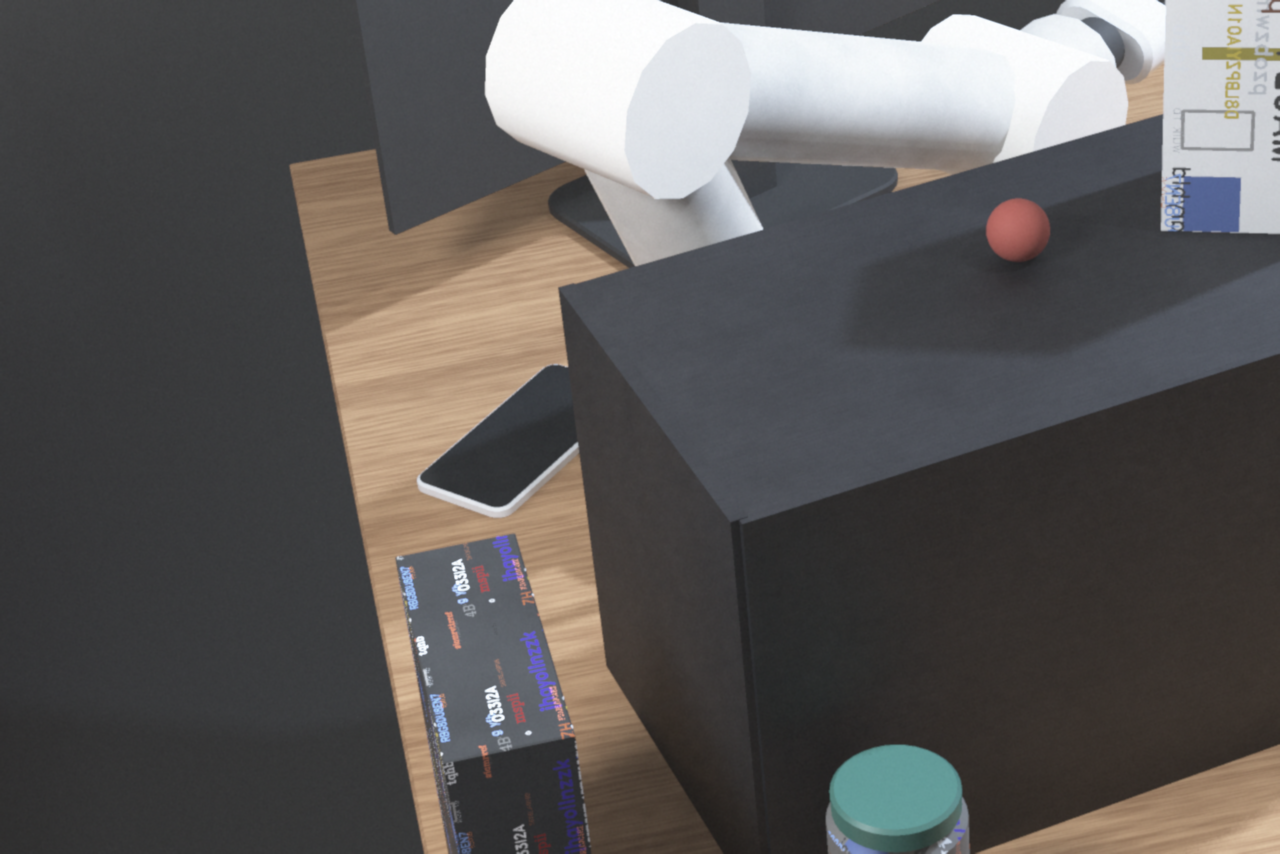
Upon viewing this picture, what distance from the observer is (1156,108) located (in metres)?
2.107

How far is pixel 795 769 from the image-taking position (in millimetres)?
1399

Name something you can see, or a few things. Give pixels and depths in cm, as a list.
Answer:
- phone (509, 449): 180.8 cm
- jar (897, 804): 134.0 cm

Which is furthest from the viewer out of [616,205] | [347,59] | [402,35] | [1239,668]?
[347,59]

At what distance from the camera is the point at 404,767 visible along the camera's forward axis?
2762mm

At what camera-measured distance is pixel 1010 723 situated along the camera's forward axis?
4.725ft

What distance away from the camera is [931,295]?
1.446 meters

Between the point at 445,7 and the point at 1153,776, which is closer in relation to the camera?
the point at 1153,776

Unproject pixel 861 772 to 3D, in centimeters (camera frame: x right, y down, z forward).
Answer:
(10.8, 16.8, 136.0)

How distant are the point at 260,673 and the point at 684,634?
152.3 centimetres

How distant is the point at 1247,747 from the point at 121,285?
229.3cm

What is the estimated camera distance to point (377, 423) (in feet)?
6.103

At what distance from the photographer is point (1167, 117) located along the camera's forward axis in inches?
56.53

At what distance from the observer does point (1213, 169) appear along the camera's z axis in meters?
1.448

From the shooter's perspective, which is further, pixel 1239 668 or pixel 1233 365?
pixel 1239 668

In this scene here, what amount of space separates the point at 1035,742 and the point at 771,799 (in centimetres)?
15.0

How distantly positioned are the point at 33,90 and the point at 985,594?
288.9cm

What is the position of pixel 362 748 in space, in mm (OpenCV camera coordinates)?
(-277, 320, 2791)
